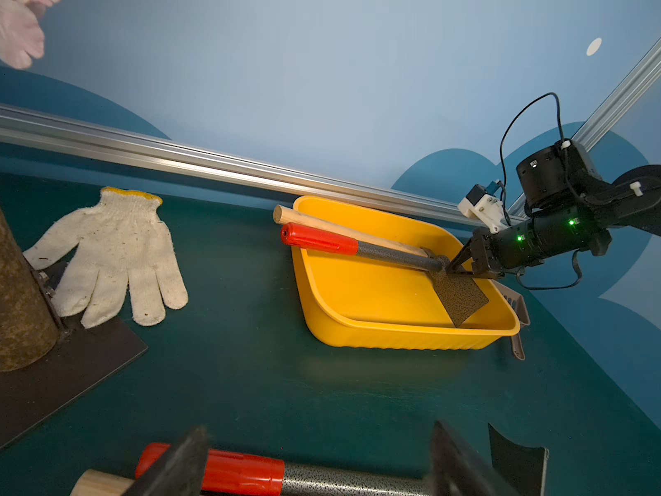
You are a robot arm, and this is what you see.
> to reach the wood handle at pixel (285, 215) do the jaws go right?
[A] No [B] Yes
A
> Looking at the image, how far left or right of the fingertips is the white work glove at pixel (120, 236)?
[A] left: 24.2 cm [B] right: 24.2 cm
A
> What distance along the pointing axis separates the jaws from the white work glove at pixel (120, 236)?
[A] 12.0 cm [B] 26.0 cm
B
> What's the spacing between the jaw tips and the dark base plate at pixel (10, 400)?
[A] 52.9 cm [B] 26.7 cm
B
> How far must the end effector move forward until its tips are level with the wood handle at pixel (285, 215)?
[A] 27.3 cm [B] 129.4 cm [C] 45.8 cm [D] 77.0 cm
A
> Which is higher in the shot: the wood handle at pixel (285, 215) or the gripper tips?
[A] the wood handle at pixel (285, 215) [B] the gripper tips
A
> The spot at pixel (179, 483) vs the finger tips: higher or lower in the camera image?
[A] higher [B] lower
B
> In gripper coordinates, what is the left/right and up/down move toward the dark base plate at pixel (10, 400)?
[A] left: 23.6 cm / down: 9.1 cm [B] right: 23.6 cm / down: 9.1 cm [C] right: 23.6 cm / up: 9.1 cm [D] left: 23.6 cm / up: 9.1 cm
A
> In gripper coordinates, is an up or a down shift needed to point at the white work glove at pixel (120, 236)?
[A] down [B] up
A
